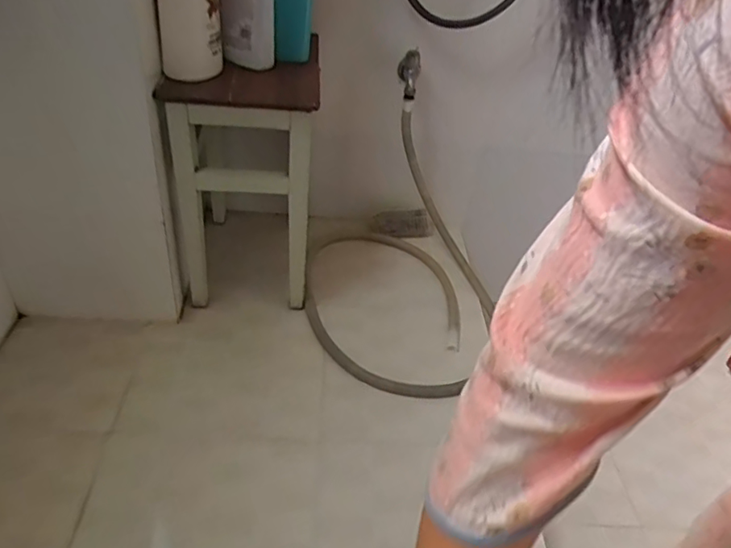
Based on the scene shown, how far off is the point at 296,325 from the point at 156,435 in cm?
31.7

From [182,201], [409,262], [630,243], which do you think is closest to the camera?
[630,243]

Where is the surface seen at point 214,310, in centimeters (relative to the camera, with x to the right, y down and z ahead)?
(-27.6, 6.7, 104.0)

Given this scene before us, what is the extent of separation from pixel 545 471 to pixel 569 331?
8.8 cm

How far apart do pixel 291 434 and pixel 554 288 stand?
63.9 cm

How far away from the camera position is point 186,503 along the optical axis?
0.732 metres

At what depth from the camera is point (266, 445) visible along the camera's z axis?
81.8 cm

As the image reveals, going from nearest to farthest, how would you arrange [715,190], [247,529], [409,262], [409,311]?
[715,190] < [247,529] < [409,311] < [409,262]

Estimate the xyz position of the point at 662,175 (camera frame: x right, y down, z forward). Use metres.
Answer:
(0.115, -0.038, 0.219)

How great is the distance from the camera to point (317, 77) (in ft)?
3.127

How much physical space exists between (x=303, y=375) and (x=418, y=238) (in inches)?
19.05

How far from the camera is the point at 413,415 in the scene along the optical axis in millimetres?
881

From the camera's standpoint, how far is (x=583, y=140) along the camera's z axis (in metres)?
1.261

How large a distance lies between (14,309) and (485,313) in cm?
85.2

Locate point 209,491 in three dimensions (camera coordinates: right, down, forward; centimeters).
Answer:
(-20.6, 28.7, 75.1)

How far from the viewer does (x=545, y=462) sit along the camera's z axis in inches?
12.29

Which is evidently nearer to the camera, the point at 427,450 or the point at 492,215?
the point at 427,450

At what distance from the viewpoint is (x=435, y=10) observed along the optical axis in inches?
41.94

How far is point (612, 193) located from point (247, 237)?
106.4cm

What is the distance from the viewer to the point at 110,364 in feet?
3.002

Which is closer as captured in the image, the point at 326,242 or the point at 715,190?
the point at 715,190

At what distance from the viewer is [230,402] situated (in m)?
0.870
